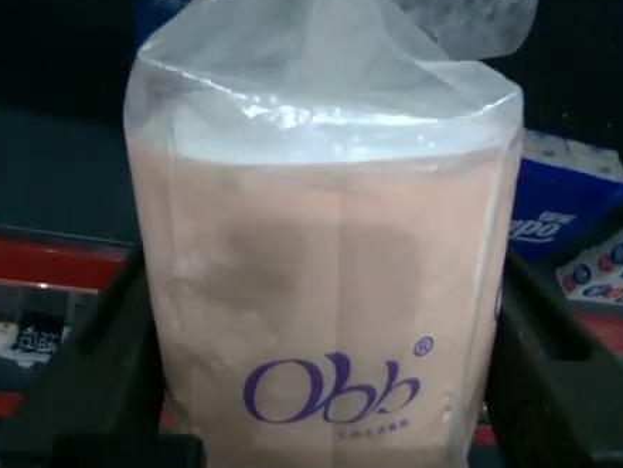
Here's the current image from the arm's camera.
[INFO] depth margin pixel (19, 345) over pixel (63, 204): 25.7 centimeters
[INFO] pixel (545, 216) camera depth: 39.7 centimeters
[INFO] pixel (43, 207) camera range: 36.0 centimeters
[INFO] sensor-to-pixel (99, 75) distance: 44.2 centimeters
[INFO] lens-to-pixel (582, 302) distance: 47.4 centimeters
